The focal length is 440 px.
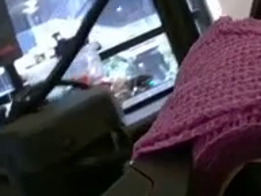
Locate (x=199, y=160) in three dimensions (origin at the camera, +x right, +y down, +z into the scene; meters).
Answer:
(0.013, 0.011, 0.081)

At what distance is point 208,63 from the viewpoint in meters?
0.105

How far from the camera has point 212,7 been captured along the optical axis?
3.312 meters

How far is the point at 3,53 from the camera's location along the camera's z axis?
1215 millimetres

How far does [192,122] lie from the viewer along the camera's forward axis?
0.085 metres

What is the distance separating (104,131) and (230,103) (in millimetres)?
173

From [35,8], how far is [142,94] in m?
2.127

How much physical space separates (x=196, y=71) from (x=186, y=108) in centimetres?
1.7

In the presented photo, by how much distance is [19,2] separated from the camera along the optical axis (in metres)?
2.985

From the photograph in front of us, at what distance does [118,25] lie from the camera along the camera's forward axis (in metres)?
3.285

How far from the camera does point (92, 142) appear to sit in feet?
0.814

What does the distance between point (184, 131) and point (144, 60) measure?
3.288 meters

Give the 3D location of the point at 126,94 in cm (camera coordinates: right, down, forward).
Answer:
(-0.9, -1.2, 113.7)

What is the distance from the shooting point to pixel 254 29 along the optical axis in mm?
107

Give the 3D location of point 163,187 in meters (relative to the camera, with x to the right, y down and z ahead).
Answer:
(0.005, 0.014, 0.069)

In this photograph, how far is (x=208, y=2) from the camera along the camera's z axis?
130.31 inches
